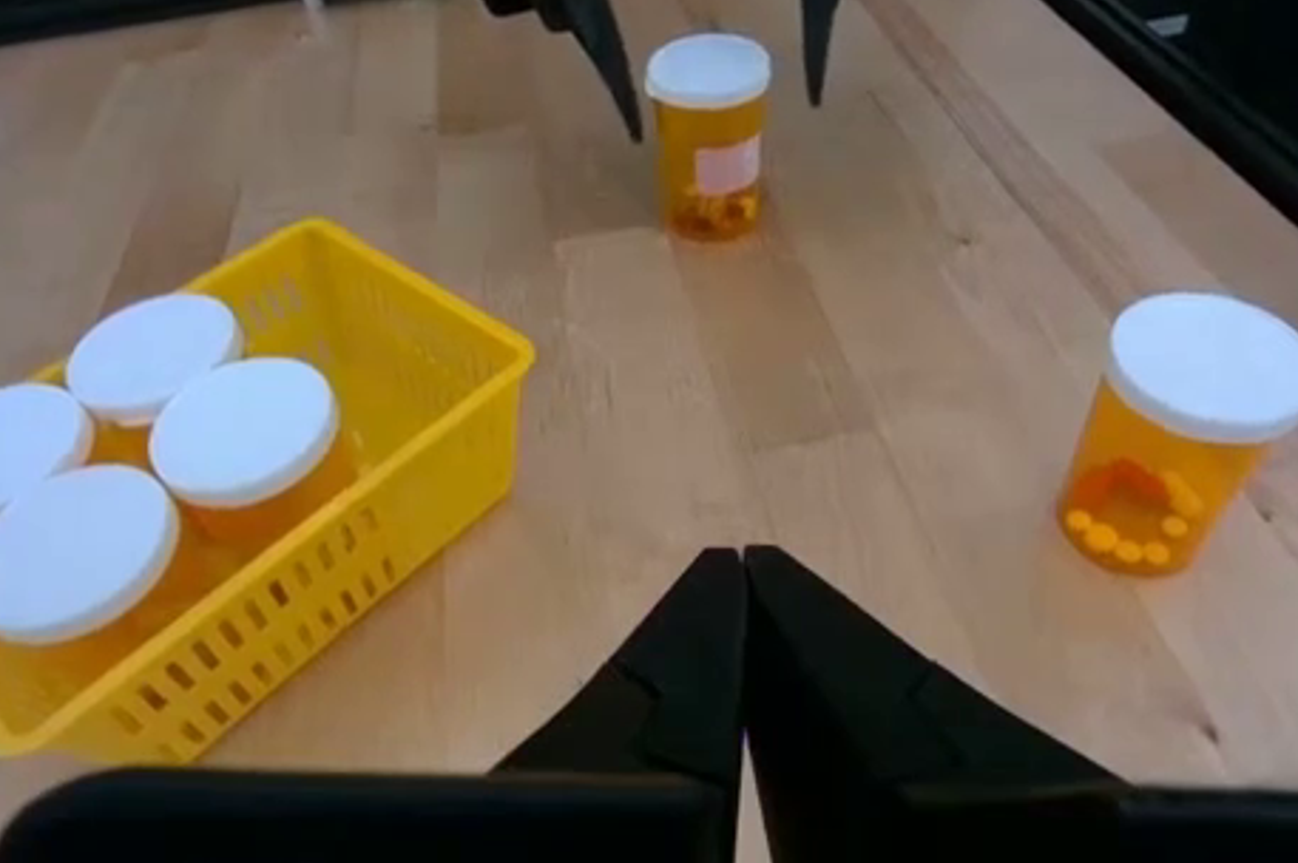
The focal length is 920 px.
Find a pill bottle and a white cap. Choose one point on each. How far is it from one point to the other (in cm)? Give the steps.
Pill bottle: at (1208, 390), depth ≈ 20.5 cm
White cap: at (15, 435), depth ≈ 22.2 cm
Offset across the image ≈ 27.9 cm
Depth offset = 22.2 - 20.5 = 1.7 cm
Straight-line distance = √(offset across the image² + depth offset²) = √(27.9² + 1.7²) = 28.0 cm
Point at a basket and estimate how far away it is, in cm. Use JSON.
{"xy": [427, 364], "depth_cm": 28.8}
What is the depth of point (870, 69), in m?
0.45
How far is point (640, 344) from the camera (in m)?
0.33
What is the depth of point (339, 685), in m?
0.25
